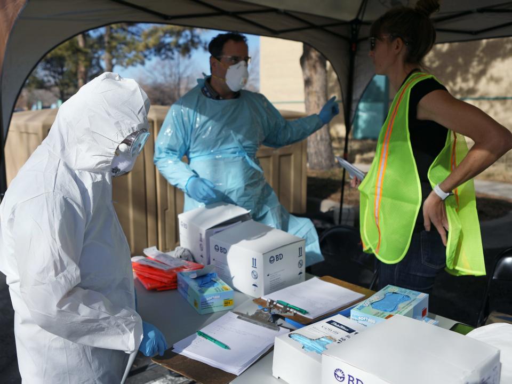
### Are the camera and the white bd box near (257, 257) separated by more than 5 m? Write 1 for yes and 0 for no.
0

### Could you figure out which of the clipboard near (328, 280) and the spot at pixel (231, 122) is farther away?
the spot at pixel (231, 122)

### What's the camera's distance to the eyeglasses near (391, 36)?
2.05 m

### From this vantage point, how far off is the spot at pixel (197, 242)?
2.32 m

